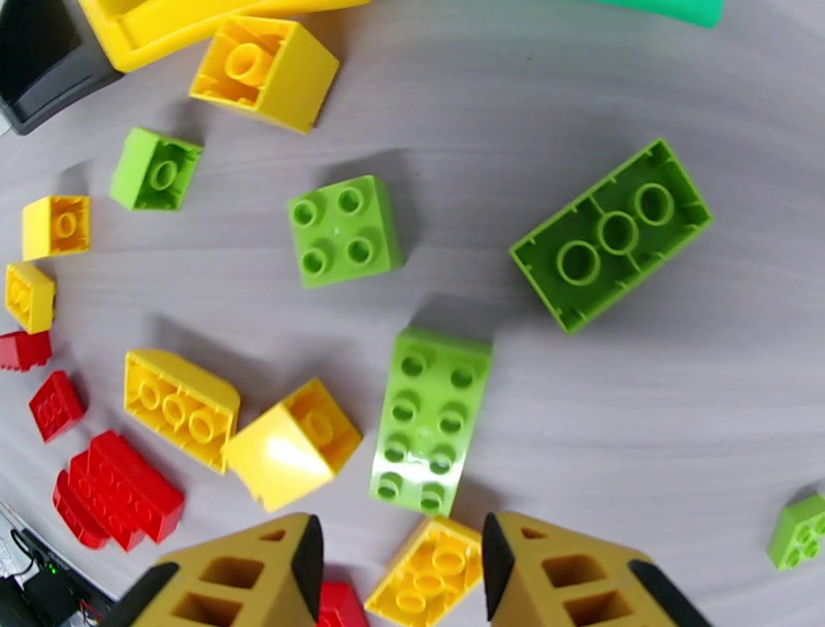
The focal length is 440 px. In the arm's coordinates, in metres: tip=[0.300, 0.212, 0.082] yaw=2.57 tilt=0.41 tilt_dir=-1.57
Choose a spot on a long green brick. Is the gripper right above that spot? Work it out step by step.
Long green brick: pixel (429, 417)
Spot straight below the gripper: (449, 454)
Gap right in the picture: about -0.007 m
Gap up in the picture: about 0.012 m
Picture right, in the arm's axes = (cos(yaw), sin(yaw)) = (cos(2.57), sin(2.57)) = (-0.841, 0.541)
Picture up, in the arm's axes = (-sin(yaw), cos(yaw)) = (-0.541, -0.841)
Move = gap right * picture right + gap up * picture up = -0.007 * (-0.841, 0.541) + 0.012 * (-0.541, -0.841) = (-0.001, -0.014) m
New position = tip + move = (0.300, 0.212) + (-0.001, -0.014) = (0.299, 0.198) m
Length of the move = sqrt((-0.001)^2 + (-0.014)^2) = 0.014 m
Lined up (within 0.02 m)? 0.014 < 0.02, so yes
